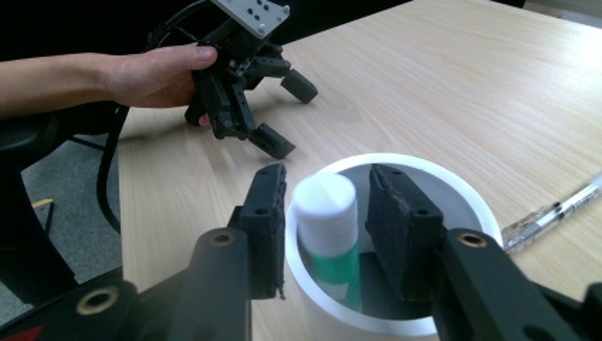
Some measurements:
Prompt: From the camera, how far is the white-capped green stick at x=327, y=230? Report lengths in millimetres.
Response: about 95 millimetres

Prompt: From the white-capped green stick at x=327, y=230, how far is pixel x=198, y=195? Report lengths in millimetres.
Response: about 220 millimetres

Prompt: how far away is pixel x=315, y=212 from the camera in this shot
Report lengths in millimetres.
Response: about 91 millimetres

Prompt: Identify the one closer to the camera: pixel x=575, y=127 or pixel x=41, y=218.
Response: pixel x=575, y=127

Prompt: Camera distance of pixel x=56, y=64? Report lengths in millimetres.
Response: about 293 millimetres

